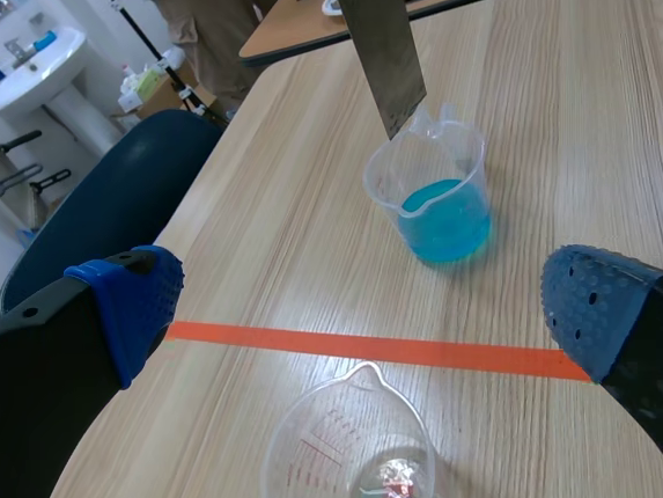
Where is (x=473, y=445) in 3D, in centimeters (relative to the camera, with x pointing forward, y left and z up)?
(28.7, -9.0, -12.4)

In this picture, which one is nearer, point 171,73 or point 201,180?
point 201,180

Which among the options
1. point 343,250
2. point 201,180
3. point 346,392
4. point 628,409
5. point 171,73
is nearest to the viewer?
point 628,409

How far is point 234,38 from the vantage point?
3.865 ft

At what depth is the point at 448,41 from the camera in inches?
23.82

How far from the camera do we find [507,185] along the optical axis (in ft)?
1.34

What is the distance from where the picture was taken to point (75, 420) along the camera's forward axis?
8.5 cm

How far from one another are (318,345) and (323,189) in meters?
0.20

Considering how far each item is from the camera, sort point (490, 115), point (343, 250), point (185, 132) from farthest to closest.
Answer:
point (185, 132) → point (490, 115) → point (343, 250)

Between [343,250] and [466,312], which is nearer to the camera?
[466,312]

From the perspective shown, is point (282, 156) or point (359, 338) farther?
point (282, 156)

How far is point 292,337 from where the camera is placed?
1.326 feet

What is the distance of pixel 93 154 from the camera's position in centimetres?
242.1

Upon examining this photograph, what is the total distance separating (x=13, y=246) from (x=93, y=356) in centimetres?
211.1

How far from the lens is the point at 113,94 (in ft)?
7.62

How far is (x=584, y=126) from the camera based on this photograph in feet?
1.35

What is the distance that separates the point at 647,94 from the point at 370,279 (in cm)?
29.7

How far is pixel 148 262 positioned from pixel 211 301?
1.306ft

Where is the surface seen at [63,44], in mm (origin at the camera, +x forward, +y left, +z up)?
(2086, 1255, 956)

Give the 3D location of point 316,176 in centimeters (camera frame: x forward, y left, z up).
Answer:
(54.0, 1.8, 8.6)

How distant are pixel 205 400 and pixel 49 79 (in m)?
2.16

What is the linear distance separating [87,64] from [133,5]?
48.6 centimetres

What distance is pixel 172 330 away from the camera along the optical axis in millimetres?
478
